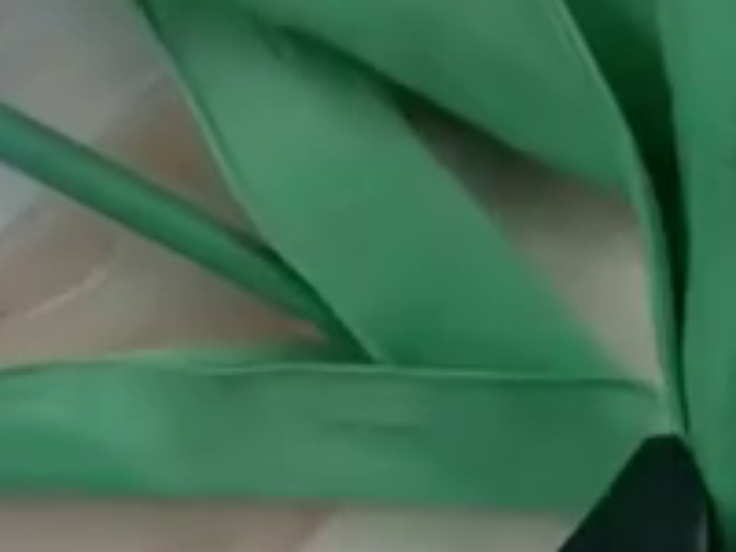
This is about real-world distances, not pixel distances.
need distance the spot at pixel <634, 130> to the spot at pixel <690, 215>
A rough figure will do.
Around 11 millimetres.
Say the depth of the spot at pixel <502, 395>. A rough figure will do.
Around 115 millimetres.
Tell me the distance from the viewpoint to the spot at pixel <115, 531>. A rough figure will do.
Around 127 millimetres.
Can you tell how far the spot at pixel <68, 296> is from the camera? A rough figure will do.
Around 124 millimetres.
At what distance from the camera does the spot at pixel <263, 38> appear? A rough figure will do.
Around 114 millimetres.
